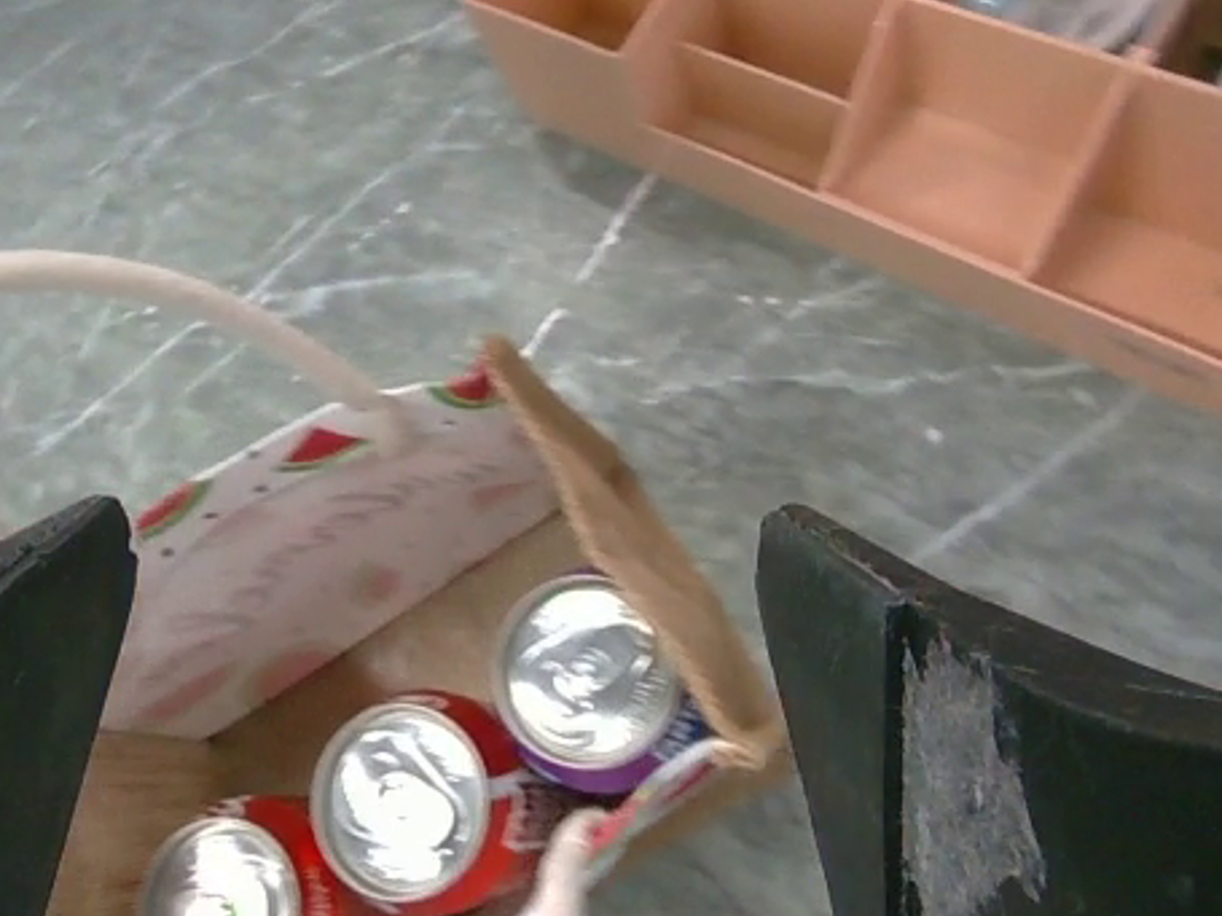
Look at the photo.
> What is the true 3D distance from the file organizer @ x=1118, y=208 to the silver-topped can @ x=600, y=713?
~28.5cm
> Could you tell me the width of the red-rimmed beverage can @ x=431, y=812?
~6.8cm
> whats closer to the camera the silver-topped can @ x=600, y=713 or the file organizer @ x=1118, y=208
the silver-topped can
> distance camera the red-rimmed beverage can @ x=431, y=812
~29.9cm
